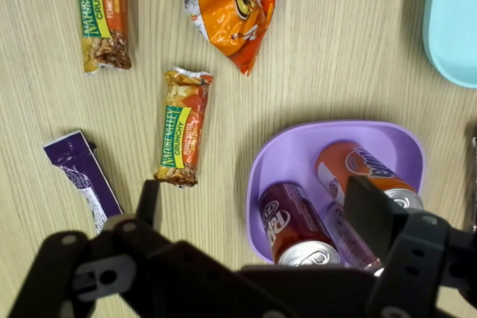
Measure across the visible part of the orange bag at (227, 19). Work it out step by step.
Actual size ≈ 6.9 cm
Endpoints: (185, 6), (265, 32)
Size in the image = √((265 − 185)² + (32 − 6)²) = 84 px
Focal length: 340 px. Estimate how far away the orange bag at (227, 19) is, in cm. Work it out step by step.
Depth = focal length × actual size / size in the image = 340 × 6.9 / 84 = 27.9 cm
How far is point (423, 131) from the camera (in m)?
0.368
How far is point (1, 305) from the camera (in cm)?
46.2
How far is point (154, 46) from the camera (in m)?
0.331
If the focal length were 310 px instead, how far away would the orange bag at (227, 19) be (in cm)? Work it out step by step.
Depth = focal length × actual size / size in the image = 310 × 6.9 / 84 = 25.5 cm
